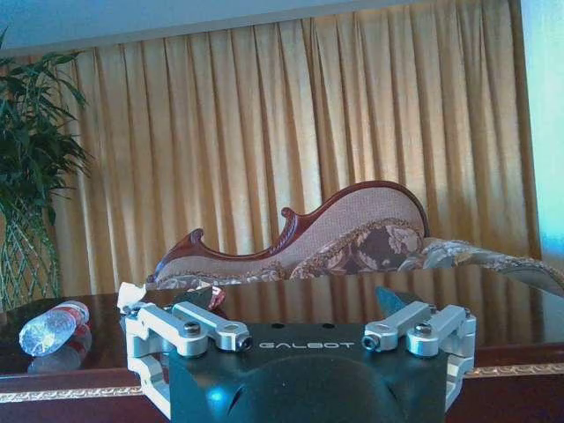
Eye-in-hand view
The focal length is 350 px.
Is the point at [118, 20] nearer than 180 centimetres to the camera or not? (Y/N)
N
Any bottle in view? (Y/N)
Y
Tell me how far it is between the point at [508, 134] and the point at [144, 122]. A rough figure will do. Spell it out.
Two hundred seventy-two centimetres
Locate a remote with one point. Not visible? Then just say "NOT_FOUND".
NOT_FOUND
